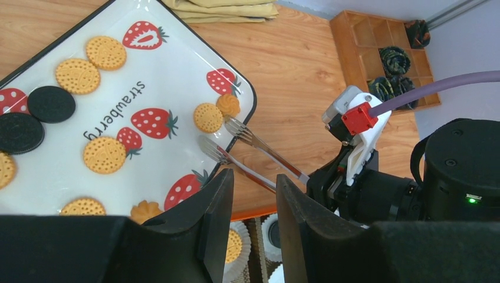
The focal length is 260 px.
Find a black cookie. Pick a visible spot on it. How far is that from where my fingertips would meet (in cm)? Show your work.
Where the fingertips would meet: pixel (253, 175), depth ~ 14.9 cm
Black cookie: pixel (51, 101), depth ~ 30.3 cm
Forward = object depth - fingertip depth = 30.3 - 14.9 = 15.4 cm
Right of the fingertips ~ -24.5 cm
Down from the fingertips ~ -6.9 cm
Straight-line distance = sqrt(forward**2 + right**2 + down**2) = sqrt(15.4**2 + (-24.5)**2 + (-6.9)**2) = 29.7 cm
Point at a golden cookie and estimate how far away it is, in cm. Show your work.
Pixel: (105, 152)
Opposite edges: (104, 137), (104, 173)
Apparent size = 173 - 137 = 36 px
Physical size ~ 4.7 cm
Distance from the camera = focal length * physical size / apparent size = 260 * 4.7 / 36 = 33.9 cm
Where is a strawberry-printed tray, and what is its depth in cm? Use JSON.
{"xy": [138, 109], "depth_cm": 36.1}
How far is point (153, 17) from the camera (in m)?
0.394
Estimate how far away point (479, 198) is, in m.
0.147
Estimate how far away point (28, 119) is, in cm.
28.9
